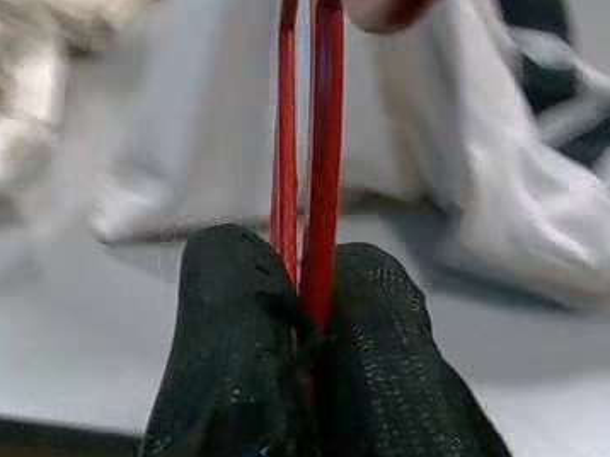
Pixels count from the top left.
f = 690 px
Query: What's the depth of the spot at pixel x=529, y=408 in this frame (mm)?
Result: approximately 283 mm
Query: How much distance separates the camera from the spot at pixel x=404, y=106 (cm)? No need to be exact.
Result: approximately 32 cm
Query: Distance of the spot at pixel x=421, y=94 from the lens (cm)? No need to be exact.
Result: approximately 31 cm
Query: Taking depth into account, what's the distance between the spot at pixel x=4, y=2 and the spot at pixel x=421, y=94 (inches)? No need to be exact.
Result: approximately 11 in
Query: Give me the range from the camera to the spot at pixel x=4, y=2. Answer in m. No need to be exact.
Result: approximately 0.42 m
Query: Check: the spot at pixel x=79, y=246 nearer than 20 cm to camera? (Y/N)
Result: N
